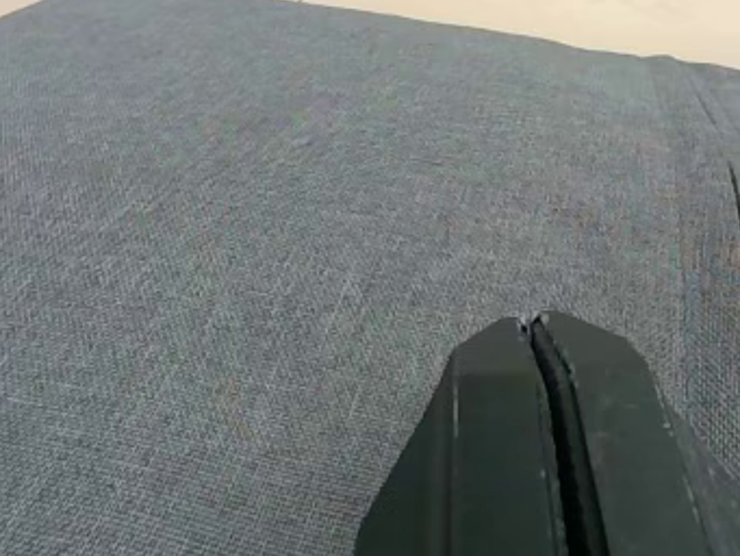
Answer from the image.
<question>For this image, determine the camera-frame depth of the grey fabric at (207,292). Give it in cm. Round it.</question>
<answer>About 13 centimeters.</answer>
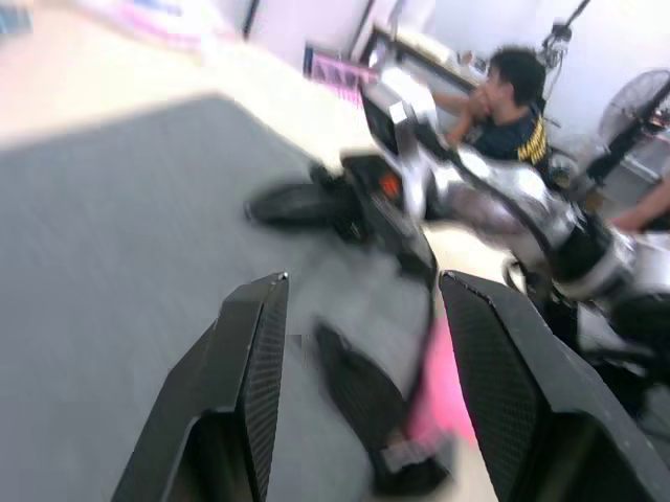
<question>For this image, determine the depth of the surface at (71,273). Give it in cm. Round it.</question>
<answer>About 22 centimeters.</answer>
